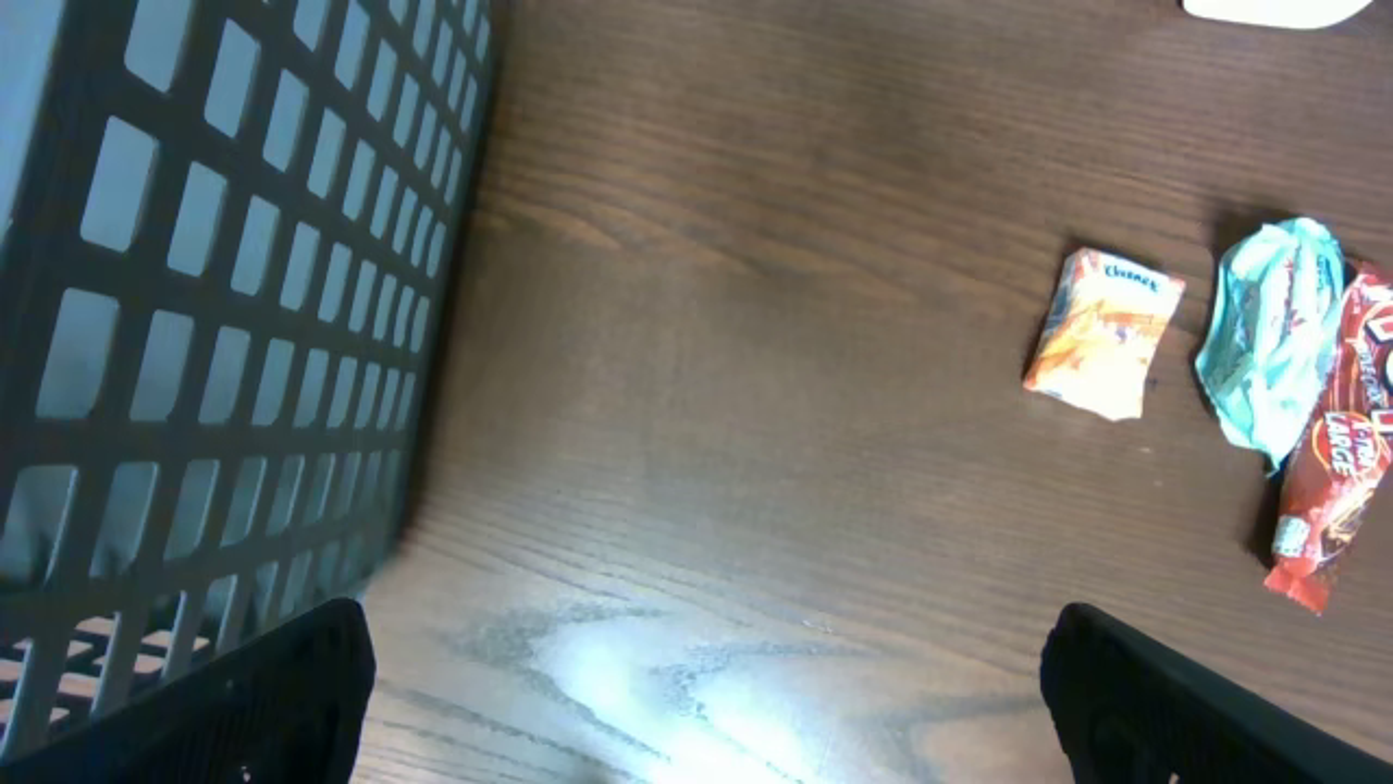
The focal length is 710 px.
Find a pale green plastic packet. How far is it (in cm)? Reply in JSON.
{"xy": [1265, 358], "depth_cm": 32.6}
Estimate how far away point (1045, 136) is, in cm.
37.9
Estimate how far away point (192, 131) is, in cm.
15.6
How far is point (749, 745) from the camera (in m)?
0.361
